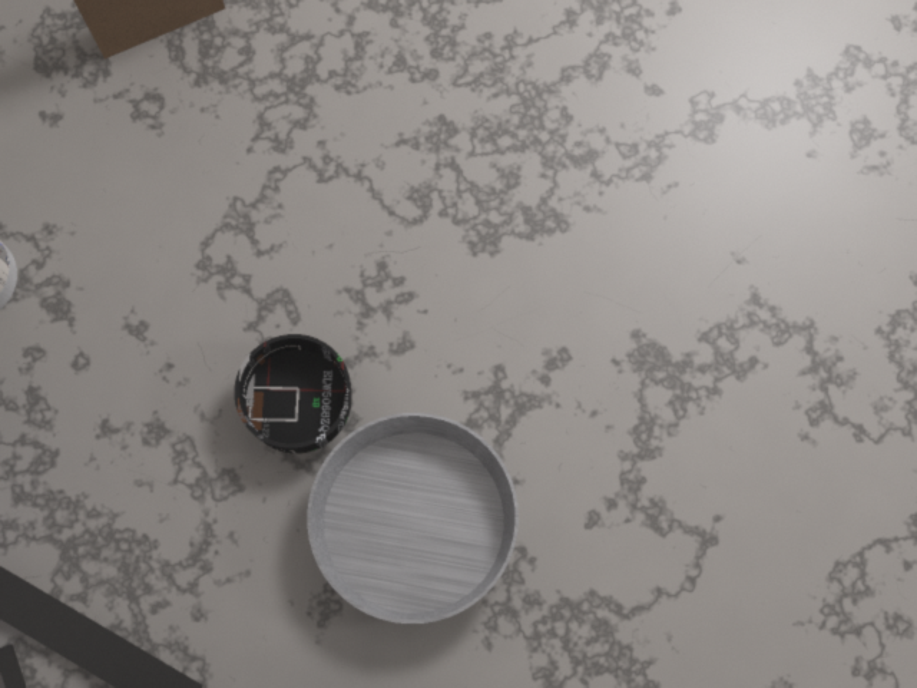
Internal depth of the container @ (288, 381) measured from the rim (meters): 0.021 metres
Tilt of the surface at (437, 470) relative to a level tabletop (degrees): 0°
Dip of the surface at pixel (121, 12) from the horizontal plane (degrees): 90°
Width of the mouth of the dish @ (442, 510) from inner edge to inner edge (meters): 0.107 metres
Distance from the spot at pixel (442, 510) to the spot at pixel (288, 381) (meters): 0.111 metres
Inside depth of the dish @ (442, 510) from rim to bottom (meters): 0.021 metres
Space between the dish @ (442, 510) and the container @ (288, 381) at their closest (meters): 0.007 metres
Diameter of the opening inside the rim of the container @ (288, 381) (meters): 0.058 metres
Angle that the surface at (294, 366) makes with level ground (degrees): 0°
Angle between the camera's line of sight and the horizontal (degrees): 75°
